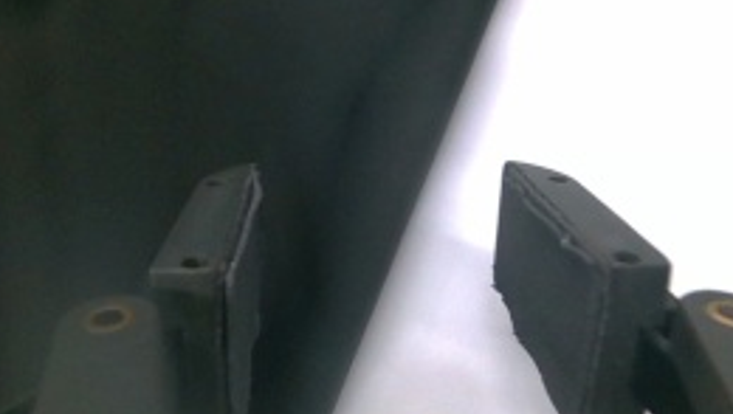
Which is closer to the camera if you compare point (100, 280) and point (83, 77)?
Answer: Point (100, 280)
From the camera, how far is point (460, 190)?
Answer: 14.0 cm
distance point (460, 190) and point (85, 99)
Answer: 9.9 cm
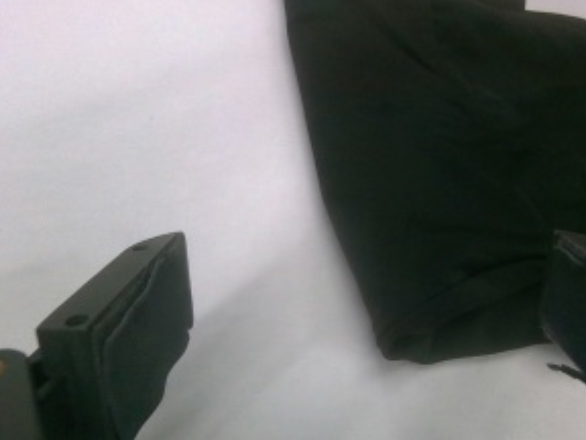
From the camera, how far is point (51, 216)?
Answer: 13.6 cm
distance point (302, 245) and point (578, 418)
Answer: 11.2 cm
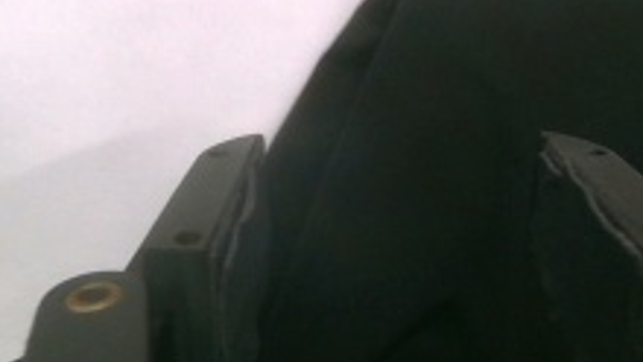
From the camera, how far is point (97, 240)?
Answer: 12.5 cm
distance point (24, 211) and point (162, 103)
Answer: 3.6 cm
